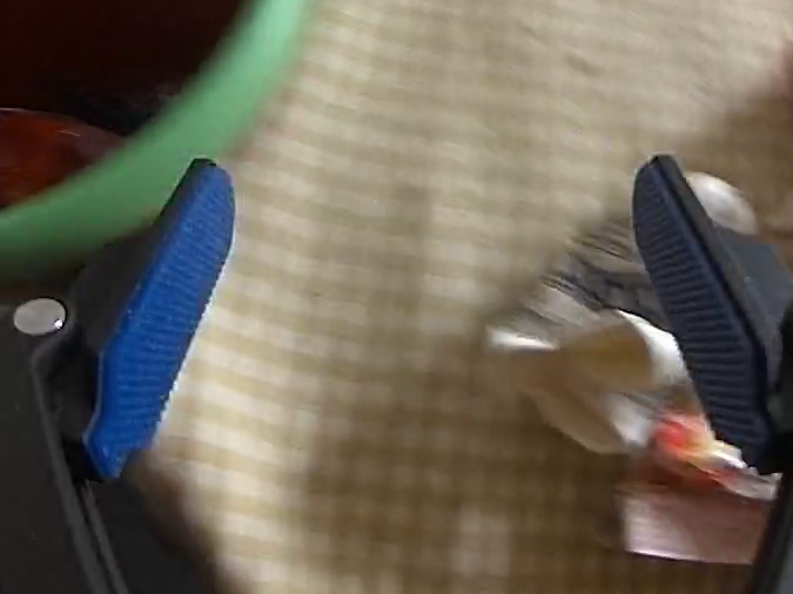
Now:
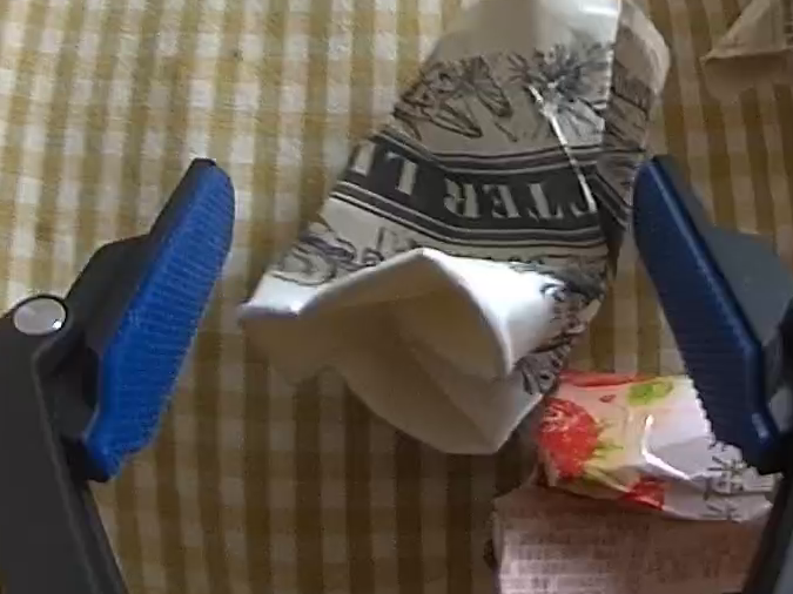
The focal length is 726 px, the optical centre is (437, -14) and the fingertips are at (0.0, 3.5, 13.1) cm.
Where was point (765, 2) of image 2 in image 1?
out of view
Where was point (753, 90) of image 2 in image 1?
[790, 252]
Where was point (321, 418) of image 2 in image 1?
[510, 432]
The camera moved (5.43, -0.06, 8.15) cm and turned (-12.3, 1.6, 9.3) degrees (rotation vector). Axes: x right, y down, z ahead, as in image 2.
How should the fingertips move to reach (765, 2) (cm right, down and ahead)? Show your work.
Match in image 1: out of view, so can't triangulate
Depth by eye ≈ 13.8 cm
Right of the camera ≈ 6.7 cm
Down from the camera ≈ 0.3 cm
Offset = (right, down, depth) − fingertips = (6.7, 0.3, 13.8) − (0.0, 3.5, 13.1) = (6.7, -3.2, 0.7) cm
Is that point where the fingertips would close? no
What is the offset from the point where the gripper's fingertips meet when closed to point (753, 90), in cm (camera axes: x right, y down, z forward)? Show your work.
Match in image 1: (790, 252)
Lens distortion: too large to triangulate
Depth by eye ≈ 16.3 cm
Right of the camera ≈ 7.7 cm
Down from the camera ≈ 2.5 cm
Offset = (right, down, depth) − fingertips = (7.7, 2.5, 16.3) − (0.0, 3.5, 13.1) = (7.7, -1.0, 3.2) cm
Is that point where the fingertips would close? no
